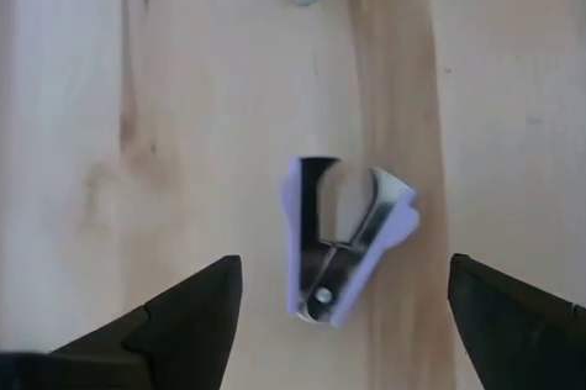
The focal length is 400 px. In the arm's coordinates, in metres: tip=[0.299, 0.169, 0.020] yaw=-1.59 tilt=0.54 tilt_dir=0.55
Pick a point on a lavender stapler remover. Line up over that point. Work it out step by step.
Lavender stapler remover: at (338, 243)
Going straight down, the gripper lands at: (362, 267)
Offset right in the picture ~ -0.009 m
Offset up in the picture ~ 0.008 m
Picture right, in the arm's axes = (cos(yaw), sin(yaw)) = (cos(-1.59), sin(-1.59)) = (-0.019, -1.000)
Picture up, in the arm's axes = (-sin(yaw), cos(yaw)) = (1.000, -0.019)
Move = offset right * picture right + offset up * picture up = -0.009 * (-0.019, -1.000) + 0.008 * (1.000, -0.019) = (0.008, 0.009) m
Target = tip + move = (0.299, 0.169) + (0.008, 0.009) = (0.307, 0.178) m
Distance to move = sqrt(0.008**2 + 0.009**2) = 0.012 m
Already lined up (within 0.02 m)? 0.012 < 0.02, so yes
